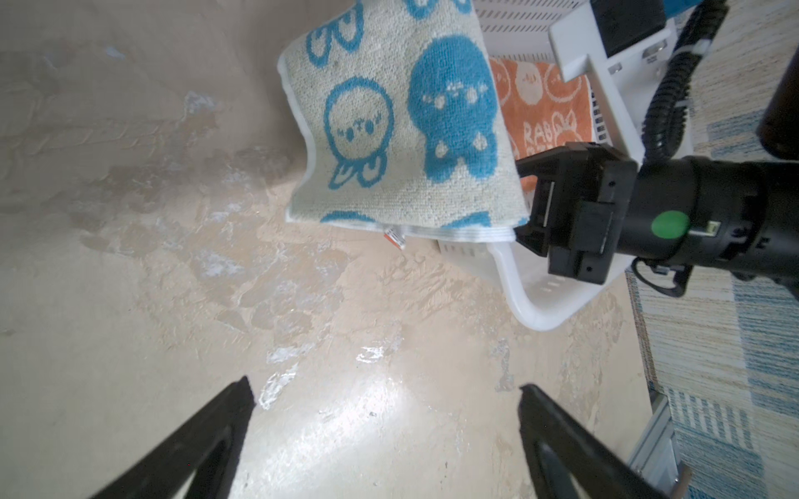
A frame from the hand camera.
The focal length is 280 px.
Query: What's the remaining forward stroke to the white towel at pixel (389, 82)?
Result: around 113 mm
